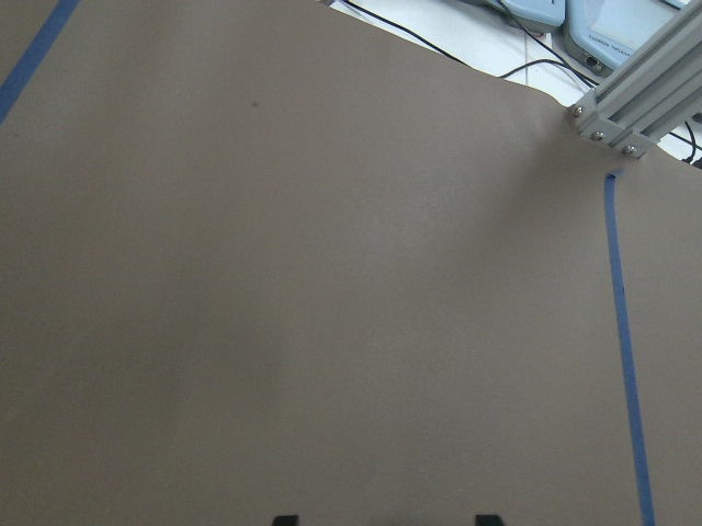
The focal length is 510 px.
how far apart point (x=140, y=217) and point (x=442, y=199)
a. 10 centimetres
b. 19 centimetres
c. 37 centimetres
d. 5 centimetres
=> b
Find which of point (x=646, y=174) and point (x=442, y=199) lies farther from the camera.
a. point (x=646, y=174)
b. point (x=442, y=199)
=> a
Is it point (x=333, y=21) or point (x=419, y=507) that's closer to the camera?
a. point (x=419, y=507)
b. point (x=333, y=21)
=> a
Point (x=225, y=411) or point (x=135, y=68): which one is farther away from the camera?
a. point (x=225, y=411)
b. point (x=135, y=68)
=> b
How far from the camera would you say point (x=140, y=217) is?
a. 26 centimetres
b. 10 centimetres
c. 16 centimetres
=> a
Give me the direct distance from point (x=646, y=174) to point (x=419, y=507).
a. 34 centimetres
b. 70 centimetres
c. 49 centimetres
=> a
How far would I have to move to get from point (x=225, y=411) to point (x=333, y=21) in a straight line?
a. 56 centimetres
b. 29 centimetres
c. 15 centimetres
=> b
